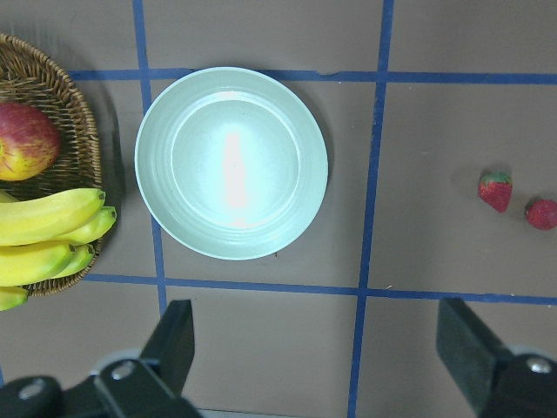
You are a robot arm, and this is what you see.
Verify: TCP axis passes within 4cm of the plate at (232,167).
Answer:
no
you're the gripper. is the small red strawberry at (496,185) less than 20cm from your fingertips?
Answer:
no
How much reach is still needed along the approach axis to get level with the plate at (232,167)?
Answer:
approx. 281mm
